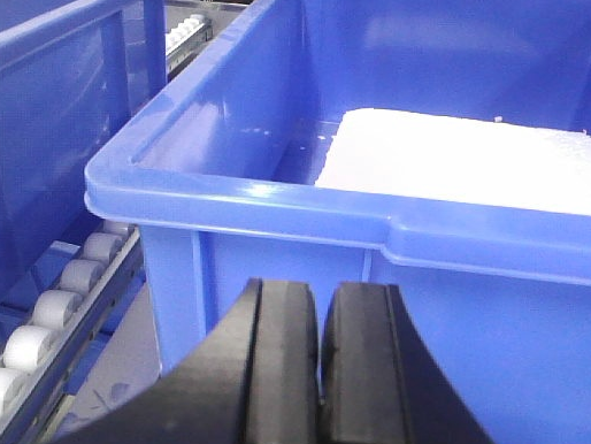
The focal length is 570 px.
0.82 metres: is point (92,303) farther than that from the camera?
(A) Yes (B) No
B

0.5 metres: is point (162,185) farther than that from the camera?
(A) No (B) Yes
A

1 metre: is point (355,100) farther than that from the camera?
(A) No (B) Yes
A

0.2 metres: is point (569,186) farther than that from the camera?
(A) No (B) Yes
B

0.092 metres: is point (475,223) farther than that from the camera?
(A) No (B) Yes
B

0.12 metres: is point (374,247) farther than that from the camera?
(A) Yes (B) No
A

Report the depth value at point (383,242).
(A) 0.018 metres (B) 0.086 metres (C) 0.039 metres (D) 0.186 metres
D

